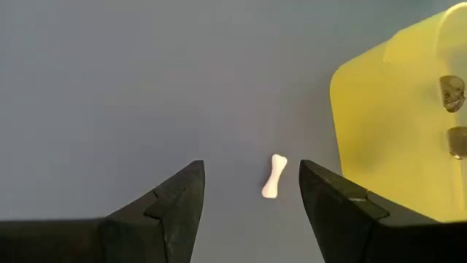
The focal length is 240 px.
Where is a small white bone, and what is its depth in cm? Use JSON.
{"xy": [275, 177], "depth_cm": 13.8}
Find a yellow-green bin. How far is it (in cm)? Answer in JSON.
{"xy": [408, 109], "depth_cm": 9.5}
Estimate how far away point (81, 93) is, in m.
0.11
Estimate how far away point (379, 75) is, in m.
0.11
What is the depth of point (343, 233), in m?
0.07
